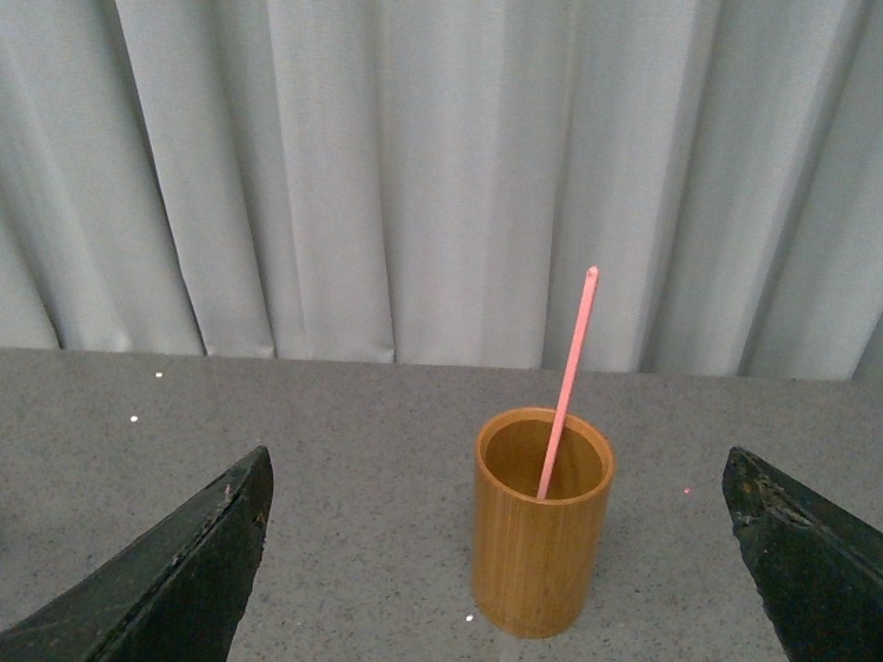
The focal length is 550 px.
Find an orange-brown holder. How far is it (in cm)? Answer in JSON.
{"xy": [541, 538], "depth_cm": 30.9}
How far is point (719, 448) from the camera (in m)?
0.51
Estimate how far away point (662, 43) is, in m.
0.47
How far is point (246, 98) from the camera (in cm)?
52.6
